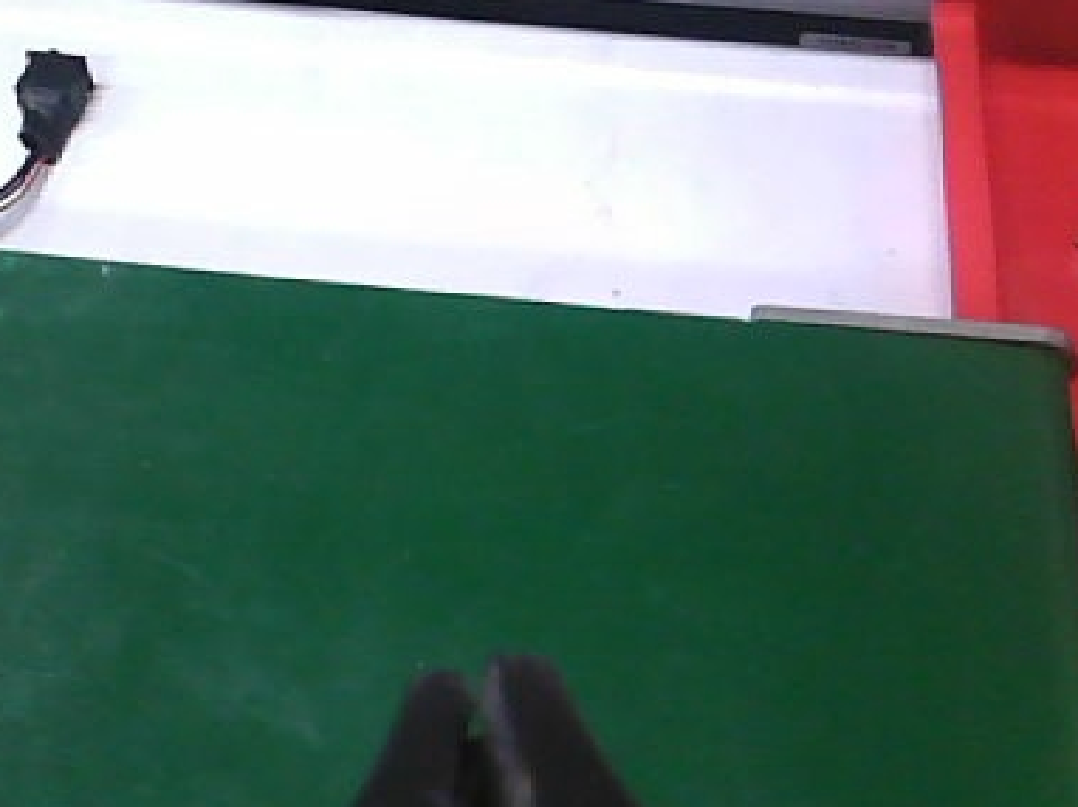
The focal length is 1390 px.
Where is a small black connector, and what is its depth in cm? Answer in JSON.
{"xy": [55, 88], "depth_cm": 47.1}
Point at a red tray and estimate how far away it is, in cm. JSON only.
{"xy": [1056, 46], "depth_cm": 46.9}
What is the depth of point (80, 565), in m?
0.310
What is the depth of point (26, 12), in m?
0.510
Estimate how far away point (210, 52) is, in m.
0.497
